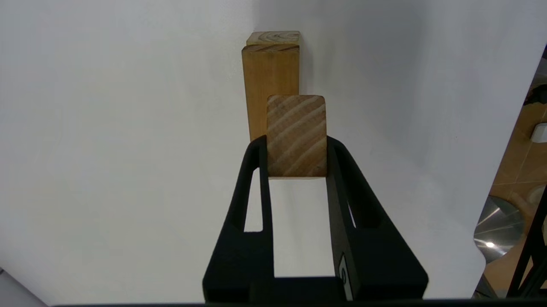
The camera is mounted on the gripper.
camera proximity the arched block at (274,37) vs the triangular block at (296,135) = the triangular block
